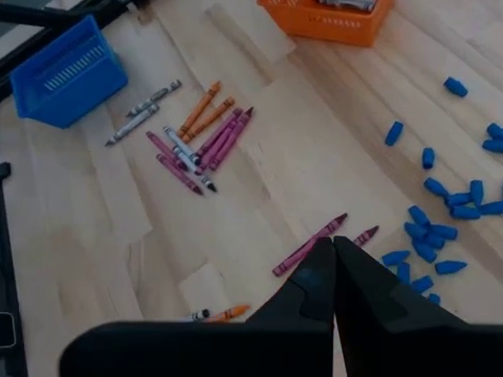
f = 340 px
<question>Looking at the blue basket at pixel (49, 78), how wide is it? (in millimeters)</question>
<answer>approximately 153 mm</answer>
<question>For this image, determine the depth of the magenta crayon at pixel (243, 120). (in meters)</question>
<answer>approximately 0.416 m</answer>
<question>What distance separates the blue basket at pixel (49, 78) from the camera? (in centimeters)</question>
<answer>approximately 53.5 cm</answer>
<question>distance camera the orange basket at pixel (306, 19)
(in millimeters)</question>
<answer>approximately 407 mm</answer>
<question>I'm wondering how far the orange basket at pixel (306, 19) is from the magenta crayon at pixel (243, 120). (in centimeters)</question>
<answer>approximately 14.3 cm</answer>
